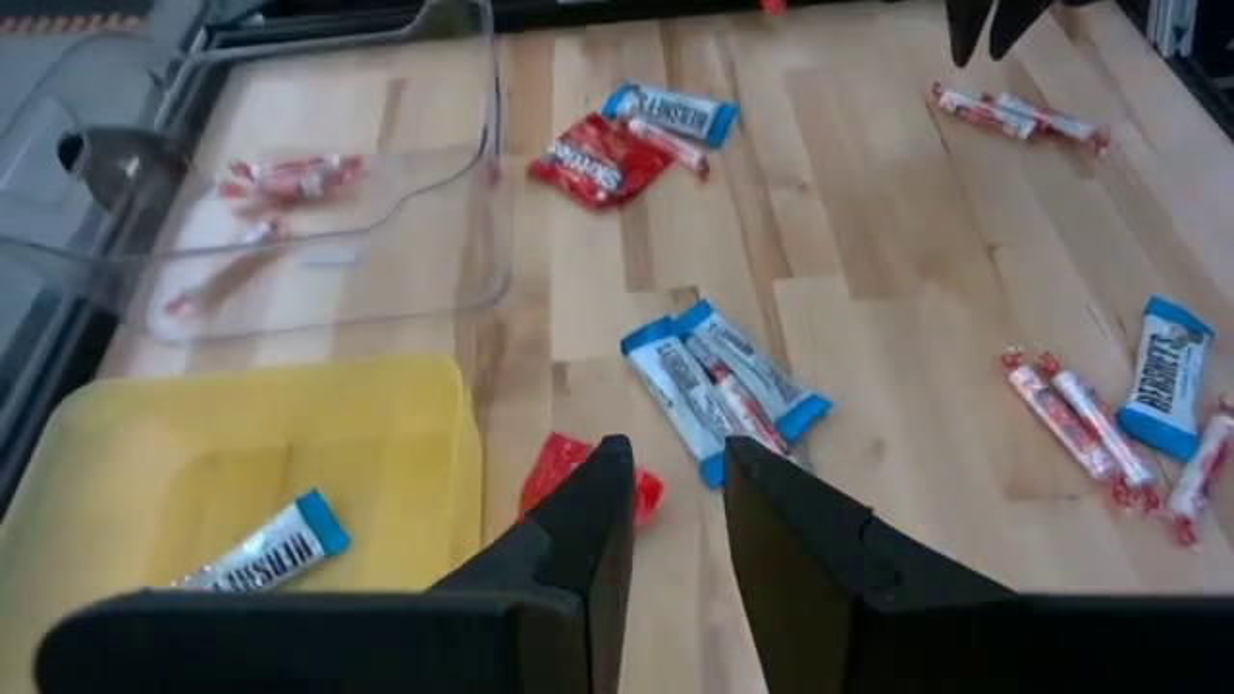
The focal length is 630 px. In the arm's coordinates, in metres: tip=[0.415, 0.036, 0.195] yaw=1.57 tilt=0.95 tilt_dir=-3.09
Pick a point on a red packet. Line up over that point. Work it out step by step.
Red packet: at (560, 442)
Where the gripper would land: (680, 651)
Error right in the picture ≈ -0.056 m
Error up in the picture ≈ 0.098 m
Picture right, in the arm's axes = (cos(yaw), sin(yaw)) = (cos(1.57), sin(1.57)) = (0.001, 1.000)
Picture up, in the arm's axes = (-sin(yaw), cos(yaw)) = (-1.000, 0.001)
Move = error right * picture right + error up * picture up = -0.056 * (0.001, 1.000) + 0.098 * (-1.000, 0.001) = (-0.098, -0.056) m
New position = tip + move = (0.415, 0.036) + (-0.098, -0.056) = (0.317, -0.020) m
Length of the move = sqrt((-0.098)^2 + (-0.056)^2) = 0.113 m
Lined up before the move (within 0.02 m)? 0.113 >= 0.02, so no
